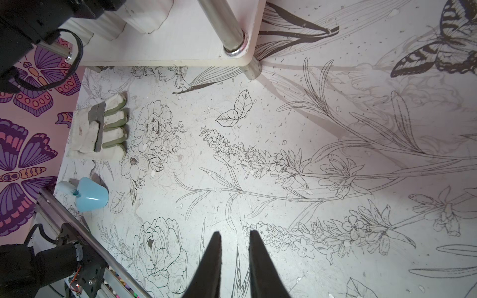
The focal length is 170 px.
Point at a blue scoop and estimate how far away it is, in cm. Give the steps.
Position in the image: (92, 195)
Endpoints: (80, 179), (86, 210)
Size in pixels = √((86 - 80)² + (210 - 179)²) = 32 px
True size ≈ 6.8 cm
Distance from the camera = focal length × true size / size in pixels = 170 × 6.8 / 32 = 36.1 cm
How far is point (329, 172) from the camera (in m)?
0.192
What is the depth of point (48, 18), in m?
0.169
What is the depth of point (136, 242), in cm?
31.8
